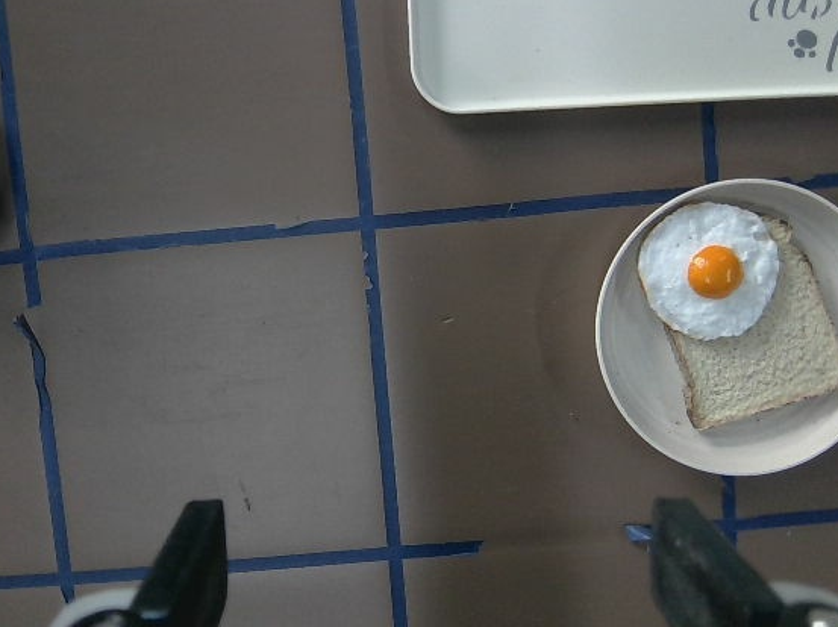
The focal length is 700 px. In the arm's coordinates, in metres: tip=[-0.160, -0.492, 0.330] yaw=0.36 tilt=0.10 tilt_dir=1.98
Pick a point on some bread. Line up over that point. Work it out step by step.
Bread: pixel (787, 361)
Going straight down, the gripper lands at: (403, 340)
Gap right in the picture ≈ 0.257 m
Gap up in the picture ≈ -0.016 m
Picture right, in the arm's axes = (cos(yaw), sin(yaw)) = (cos(0.36), sin(0.36)) = (0.936, 0.352)
Picture up, in the arm's axes = (-sin(yaw), cos(yaw)) = (-0.352, 0.936)
Move = gap right · picture right + gap up · picture up = 0.257 · (0.936, 0.352) + (-0.016) · (-0.352, 0.936) = (0.246, 0.075) m
New position = tip + move = (-0.160, -0.492) + (0.246, 0.075) = (0.086, -0.417) m
Distance to move = √(0.246² + 0.075²) = 0.257 m
Already lined up (within 0.02 m)? 0.257 ≥ 0.02, so no
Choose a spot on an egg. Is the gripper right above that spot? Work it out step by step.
Egg: pixel (709, 256)
Going straight down, the gripper lands at: (403, 340)
Gap right in the picture ≈ 0.198 m
Gap up in the picture ≈ 0.055 m
Picture right, in the arm's axes = (cos(yaw), sin(yaw)) = (cos(0.36), sin(0.36)) = (0.936, 0.352)
Picture up, in the arm's axes = (-sin(yaw), cos(yaw)) = (-0.352, 0.936)
Move = gap right · picture right + gap up · picture up = 0.198 · (0.936, 0.352) + 0.055 · (-0.352, 0.936) = (0.166, 0.121) m
New position = tip + move = (-0.160, -0.492) + (0.166, 0.121) = (0.006, -0.371) m
Distance to move = √(0.166² + 0.121²) = 0.205 m
Lined up (within 0.02 m)? 0.205 ≥ 0.02, so no
